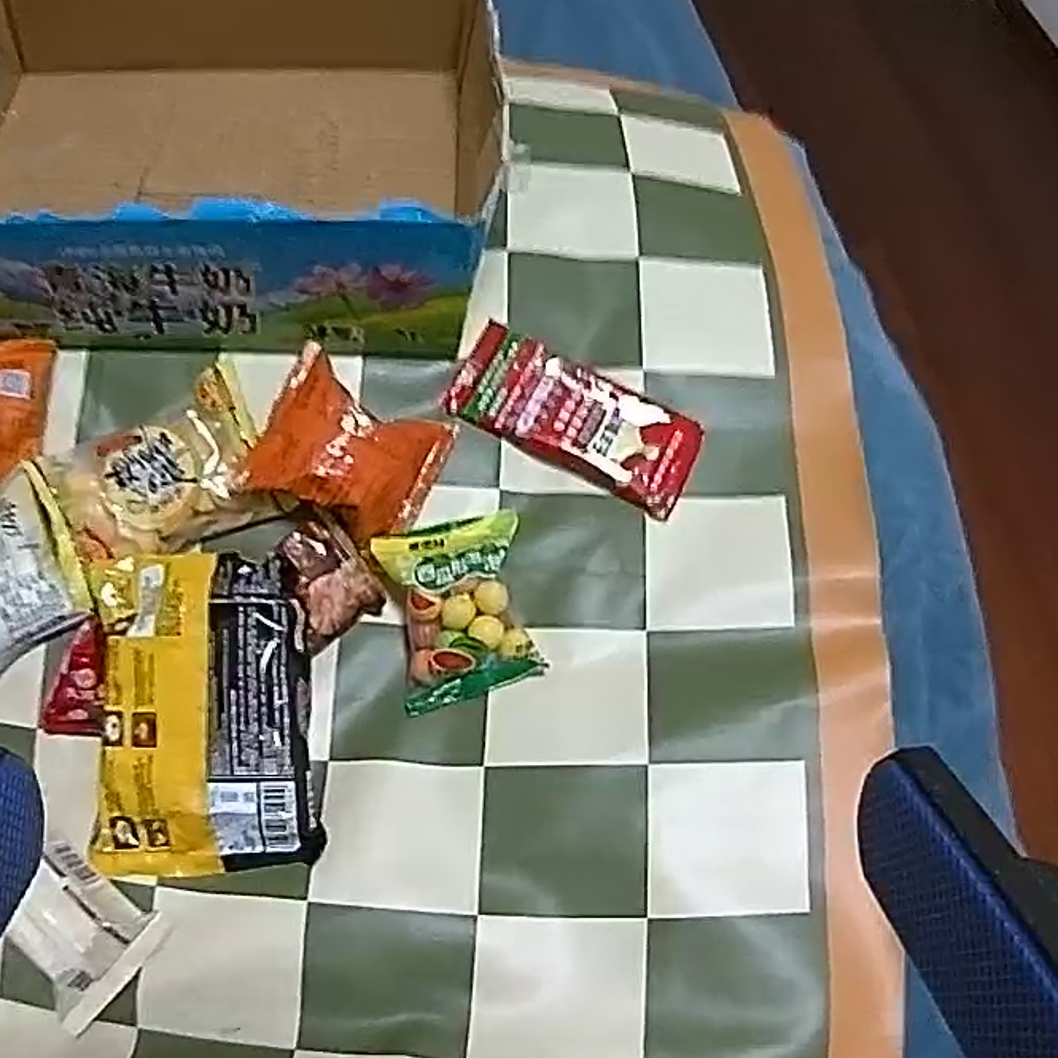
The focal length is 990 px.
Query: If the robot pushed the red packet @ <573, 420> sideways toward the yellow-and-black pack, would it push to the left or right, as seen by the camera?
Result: Left
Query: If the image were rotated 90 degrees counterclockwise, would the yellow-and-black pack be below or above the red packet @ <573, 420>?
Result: Below
